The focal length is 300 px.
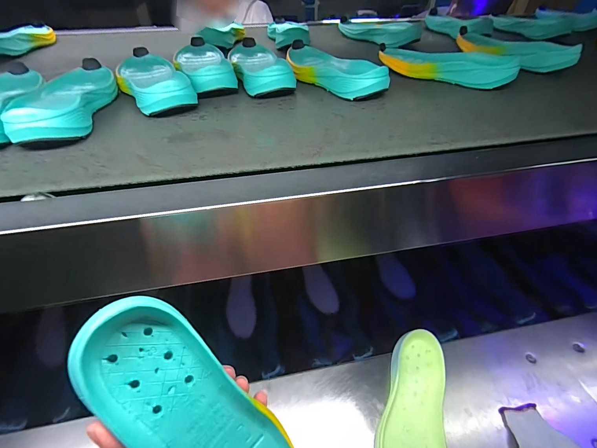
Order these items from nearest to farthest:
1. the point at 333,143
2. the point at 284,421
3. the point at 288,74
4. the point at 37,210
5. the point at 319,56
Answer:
the point at 37,210, the point at 333,143, the point at 288,74, the point at 284,421, the point at 319,56

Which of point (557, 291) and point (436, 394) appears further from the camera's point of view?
point (557, 291)

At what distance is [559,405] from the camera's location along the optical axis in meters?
0.53

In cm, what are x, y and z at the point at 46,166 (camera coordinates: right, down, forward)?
(-25.7, -5.9, 30.8)

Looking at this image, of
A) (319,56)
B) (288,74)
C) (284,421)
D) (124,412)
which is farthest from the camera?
(319,56)

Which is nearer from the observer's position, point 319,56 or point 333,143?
point 333,143

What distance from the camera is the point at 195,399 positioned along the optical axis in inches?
8.52

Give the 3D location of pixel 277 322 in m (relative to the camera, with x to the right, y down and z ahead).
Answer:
(-0.047, 0.221, 0.677)

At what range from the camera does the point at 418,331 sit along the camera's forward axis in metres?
0.56

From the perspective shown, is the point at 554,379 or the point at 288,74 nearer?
the point at 288,74

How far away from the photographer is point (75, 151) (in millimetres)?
335

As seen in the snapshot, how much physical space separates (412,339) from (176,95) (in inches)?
21.95

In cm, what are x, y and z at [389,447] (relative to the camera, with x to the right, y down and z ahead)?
(13.8, 33.8, 45.9)

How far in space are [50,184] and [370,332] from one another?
66.5 centimetres

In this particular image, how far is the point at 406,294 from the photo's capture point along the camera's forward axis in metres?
0.73

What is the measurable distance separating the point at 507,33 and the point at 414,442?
96.4 centimetres

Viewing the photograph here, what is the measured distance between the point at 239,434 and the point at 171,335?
0.302ft

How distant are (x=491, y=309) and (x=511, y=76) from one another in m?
0.50

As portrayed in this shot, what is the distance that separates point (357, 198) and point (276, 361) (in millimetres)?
408

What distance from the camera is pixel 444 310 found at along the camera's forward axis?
70.0 centimetres

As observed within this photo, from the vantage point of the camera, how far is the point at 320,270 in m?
0.73

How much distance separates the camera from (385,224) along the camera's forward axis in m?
0.73

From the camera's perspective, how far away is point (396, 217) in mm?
765
